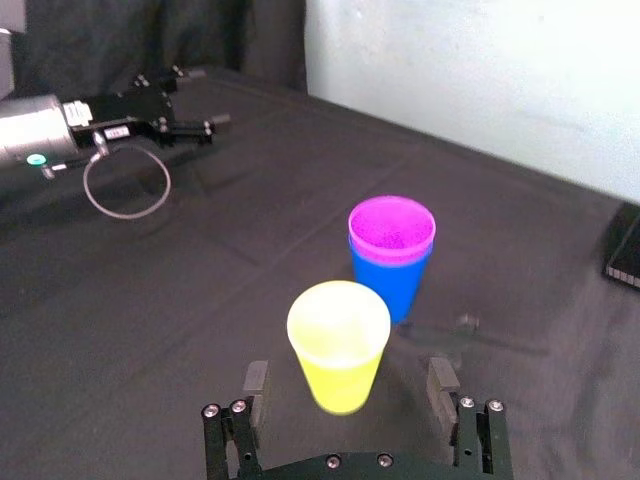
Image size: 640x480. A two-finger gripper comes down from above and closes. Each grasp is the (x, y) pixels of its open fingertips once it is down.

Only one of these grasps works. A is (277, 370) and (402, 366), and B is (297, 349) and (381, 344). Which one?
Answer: A

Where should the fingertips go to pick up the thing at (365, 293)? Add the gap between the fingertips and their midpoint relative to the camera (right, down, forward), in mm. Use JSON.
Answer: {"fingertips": [[276, 347], [402, 345]], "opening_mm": 83, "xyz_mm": [10, 67, 262]}

